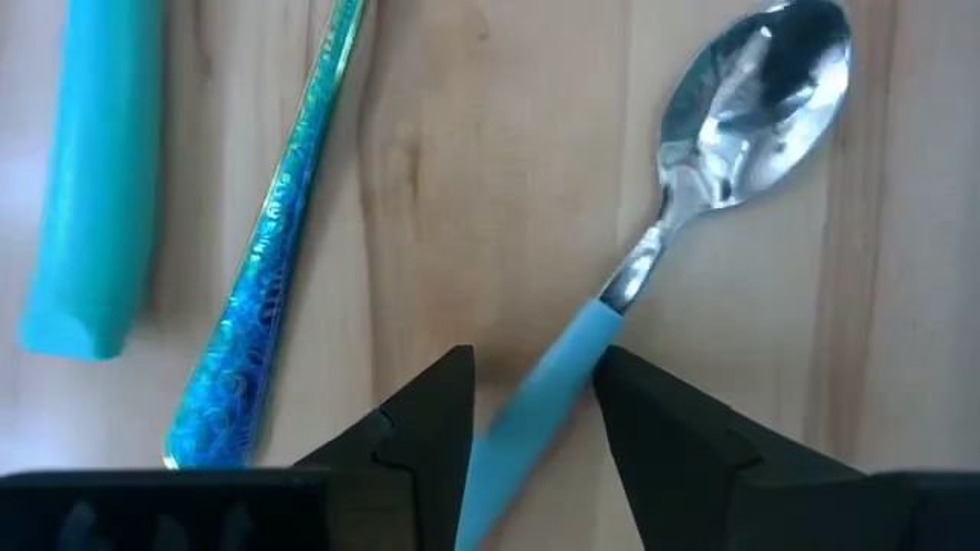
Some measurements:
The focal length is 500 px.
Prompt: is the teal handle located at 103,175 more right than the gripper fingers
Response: No.

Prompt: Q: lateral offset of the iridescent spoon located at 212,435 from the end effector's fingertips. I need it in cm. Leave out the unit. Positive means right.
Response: -7.1

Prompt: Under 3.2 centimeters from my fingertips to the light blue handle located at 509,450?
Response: Yes.

